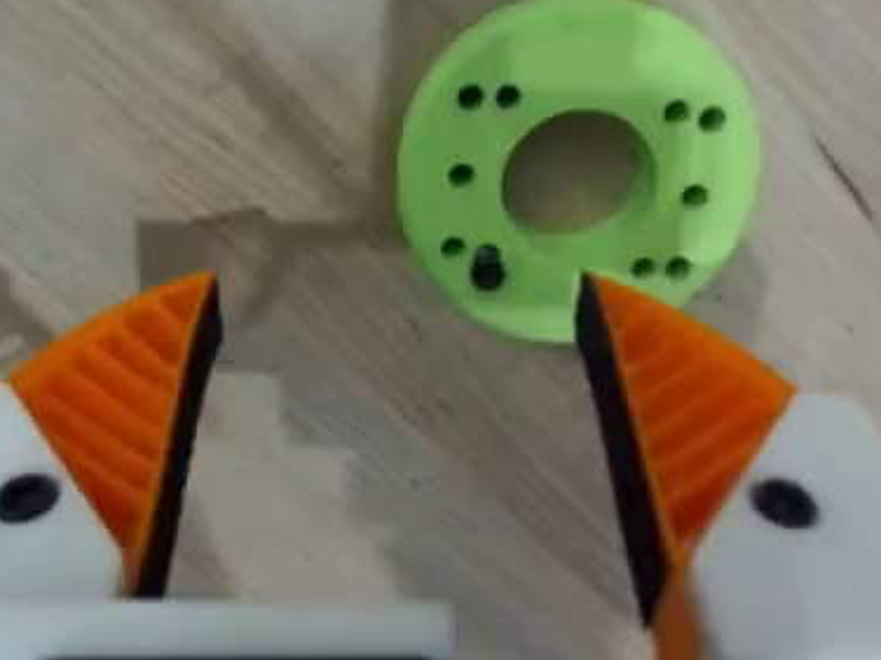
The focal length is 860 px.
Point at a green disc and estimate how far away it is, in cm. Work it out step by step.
Pixel: (568, 52)
Endpoints: (400, 218), (750, 104)
Apparent size = √((750 − 400)² + (218 − 104)²) = 368 px
Actual size ≈ 8.8 cm
Distance = focal length × actual size / apparent size = 860 × 8.8 / 368 = 20.6 cm
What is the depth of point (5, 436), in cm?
13.2
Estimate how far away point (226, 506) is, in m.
0.269
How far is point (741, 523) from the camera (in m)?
0.113
